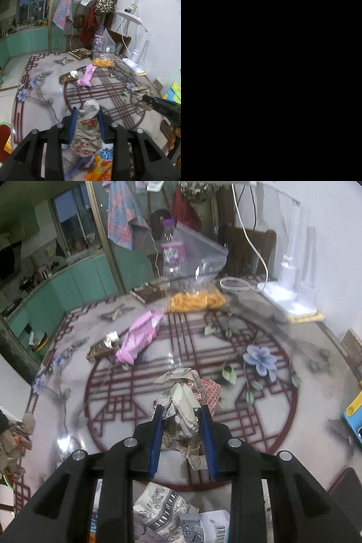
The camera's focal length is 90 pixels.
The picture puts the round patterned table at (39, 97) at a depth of 30.7 centimeters.
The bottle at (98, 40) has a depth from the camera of 46.0 centimeters.
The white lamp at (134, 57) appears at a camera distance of 62.8 centimeters.
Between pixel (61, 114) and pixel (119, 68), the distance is 50.2 centimeters.
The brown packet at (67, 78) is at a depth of 37.7 centimeters.
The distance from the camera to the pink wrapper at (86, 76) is 38.5 centimeters.
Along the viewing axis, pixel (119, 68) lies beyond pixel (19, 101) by 31.6 centimeters.
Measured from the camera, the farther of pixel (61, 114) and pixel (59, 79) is pixel (59, 79).
